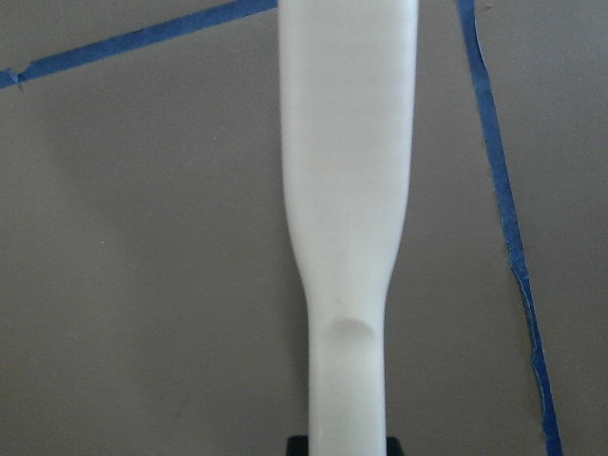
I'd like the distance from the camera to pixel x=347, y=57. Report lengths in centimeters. 11.3
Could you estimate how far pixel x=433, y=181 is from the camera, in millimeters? 272
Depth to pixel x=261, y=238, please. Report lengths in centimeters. 27.8
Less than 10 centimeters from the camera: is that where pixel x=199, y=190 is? No.
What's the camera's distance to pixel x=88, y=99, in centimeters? 26.7
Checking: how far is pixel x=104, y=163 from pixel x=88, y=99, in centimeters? 4.0
